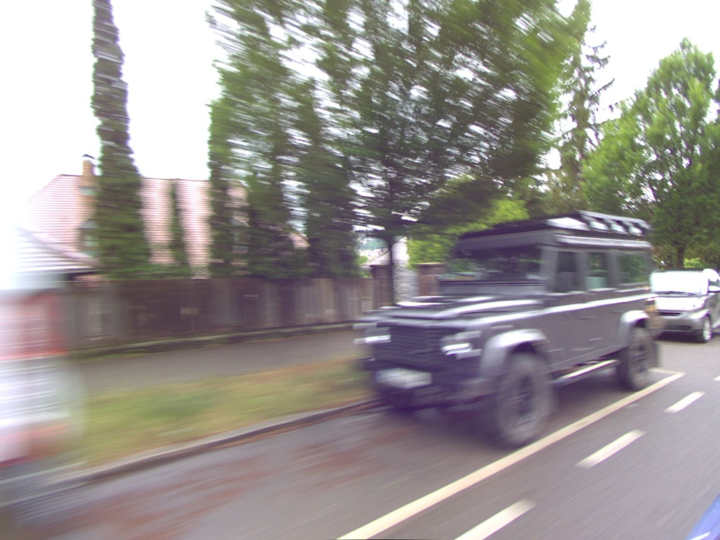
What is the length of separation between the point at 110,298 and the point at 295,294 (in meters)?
3.50

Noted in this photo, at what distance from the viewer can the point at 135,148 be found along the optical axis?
837cm

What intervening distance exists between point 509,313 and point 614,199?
14868mm

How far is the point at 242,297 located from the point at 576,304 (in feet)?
20.9

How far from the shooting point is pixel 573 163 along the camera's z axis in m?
19.6

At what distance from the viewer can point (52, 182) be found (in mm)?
2001

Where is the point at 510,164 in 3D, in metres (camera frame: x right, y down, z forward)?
(2.00, -1.34, 5.81)

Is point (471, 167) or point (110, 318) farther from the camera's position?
point (110, 318)

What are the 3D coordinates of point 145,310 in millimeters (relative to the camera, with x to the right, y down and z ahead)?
(-3719, 676, 7956)

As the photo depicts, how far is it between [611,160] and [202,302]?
583 inches

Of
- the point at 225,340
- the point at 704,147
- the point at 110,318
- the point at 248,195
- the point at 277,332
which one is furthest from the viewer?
the point at 704,147

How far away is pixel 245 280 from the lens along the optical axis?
29.9 feet

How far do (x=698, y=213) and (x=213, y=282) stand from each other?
52.3 ft

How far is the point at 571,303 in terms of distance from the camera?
4.67 m

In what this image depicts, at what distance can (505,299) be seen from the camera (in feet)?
14.7

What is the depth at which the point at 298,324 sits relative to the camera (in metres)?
9.83

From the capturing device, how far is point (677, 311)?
9.35 m

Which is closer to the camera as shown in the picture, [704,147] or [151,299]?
[151,299]

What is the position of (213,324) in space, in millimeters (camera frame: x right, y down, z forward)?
(-2785, 1006, 8693)

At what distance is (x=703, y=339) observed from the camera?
9.19m

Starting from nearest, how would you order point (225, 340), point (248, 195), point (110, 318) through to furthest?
1. point (248, 195)
2. point (110, 318)
3. point (225, 340)

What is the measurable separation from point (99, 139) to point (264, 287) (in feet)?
12.6

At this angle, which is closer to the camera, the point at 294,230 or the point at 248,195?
the point at 294,230
